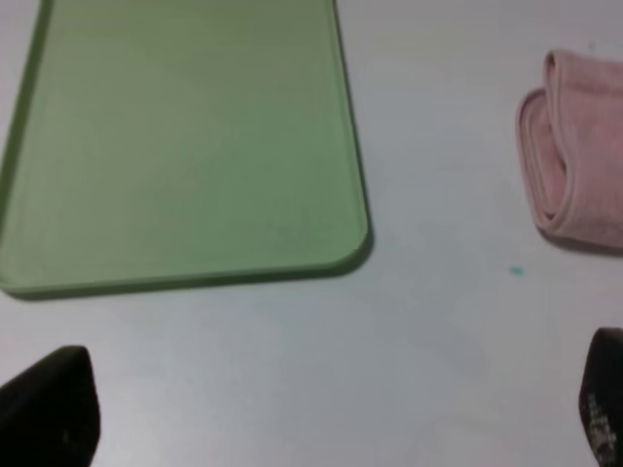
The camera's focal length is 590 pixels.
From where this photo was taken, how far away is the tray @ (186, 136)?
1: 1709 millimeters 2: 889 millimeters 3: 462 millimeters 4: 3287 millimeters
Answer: 3: 462 millimeters
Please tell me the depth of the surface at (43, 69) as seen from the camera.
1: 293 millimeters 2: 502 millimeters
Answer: 2: 502 millimeters
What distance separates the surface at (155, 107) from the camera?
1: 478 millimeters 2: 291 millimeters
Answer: 1: 478 millimeters
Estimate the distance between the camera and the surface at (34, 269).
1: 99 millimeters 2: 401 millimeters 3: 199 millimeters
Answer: 2: 401 millimeters
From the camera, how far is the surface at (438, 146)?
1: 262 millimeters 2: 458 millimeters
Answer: 2: 458 millimeters
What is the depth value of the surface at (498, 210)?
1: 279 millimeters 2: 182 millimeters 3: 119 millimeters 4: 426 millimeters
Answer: 4: 426 millimeters
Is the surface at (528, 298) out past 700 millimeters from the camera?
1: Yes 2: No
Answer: 2: No
